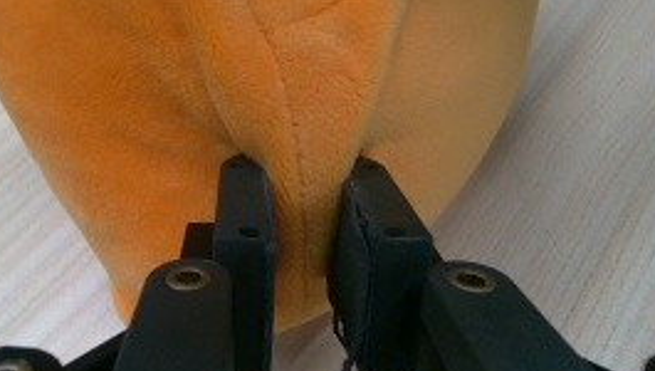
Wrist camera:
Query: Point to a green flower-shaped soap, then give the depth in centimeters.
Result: Not found.
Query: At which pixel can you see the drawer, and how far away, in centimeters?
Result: Not in view.
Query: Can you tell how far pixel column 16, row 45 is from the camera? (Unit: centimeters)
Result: ~9.7 centimetres.
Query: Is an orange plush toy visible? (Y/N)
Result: Y.
